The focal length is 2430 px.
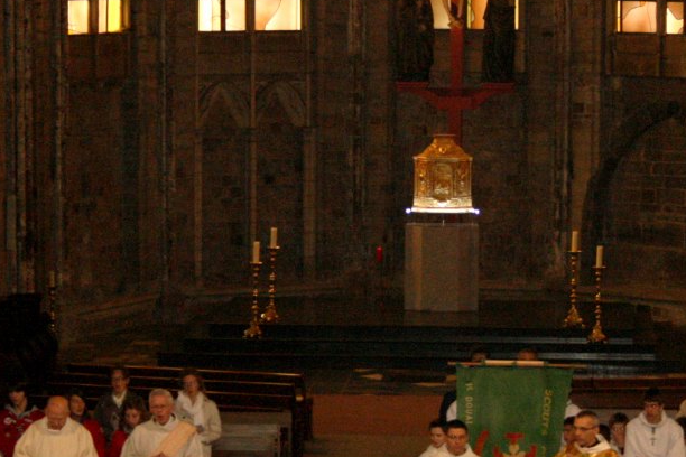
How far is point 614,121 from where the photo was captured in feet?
112

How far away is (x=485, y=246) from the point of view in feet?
114

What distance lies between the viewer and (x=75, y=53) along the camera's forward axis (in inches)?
1276

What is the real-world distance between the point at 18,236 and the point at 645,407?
1227cm

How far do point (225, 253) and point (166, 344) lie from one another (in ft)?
10.6

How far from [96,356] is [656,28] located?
30.4 ft

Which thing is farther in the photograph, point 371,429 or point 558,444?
point 371,429

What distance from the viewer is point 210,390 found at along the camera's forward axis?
24388mm

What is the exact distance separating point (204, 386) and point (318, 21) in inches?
447

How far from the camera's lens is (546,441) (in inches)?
718

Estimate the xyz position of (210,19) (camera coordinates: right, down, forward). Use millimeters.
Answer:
(-1875, -2952, 34264)

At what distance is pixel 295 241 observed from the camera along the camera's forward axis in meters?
34.6

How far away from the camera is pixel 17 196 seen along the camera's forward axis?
95.8ft

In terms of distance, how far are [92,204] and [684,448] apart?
15.5 m

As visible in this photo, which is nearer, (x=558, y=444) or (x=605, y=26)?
(x=558, y=444)

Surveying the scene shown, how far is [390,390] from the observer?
27.8 metres

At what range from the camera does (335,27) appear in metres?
34.6

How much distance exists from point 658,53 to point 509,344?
6.73 metres

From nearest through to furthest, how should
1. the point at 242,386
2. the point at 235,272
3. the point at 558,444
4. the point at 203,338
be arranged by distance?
the point at 558,444 < the point at 242,386 < the point at 203,338 < the point at 235,272

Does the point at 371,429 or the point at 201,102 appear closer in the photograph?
the point at 371,429

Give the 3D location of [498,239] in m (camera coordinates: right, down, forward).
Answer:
(2.23, 0.15, 34.85)

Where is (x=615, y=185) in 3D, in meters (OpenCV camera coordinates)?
(3.88, -0.61, 34.42)

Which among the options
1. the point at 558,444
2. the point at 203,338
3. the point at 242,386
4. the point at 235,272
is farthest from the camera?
the point at 235,272
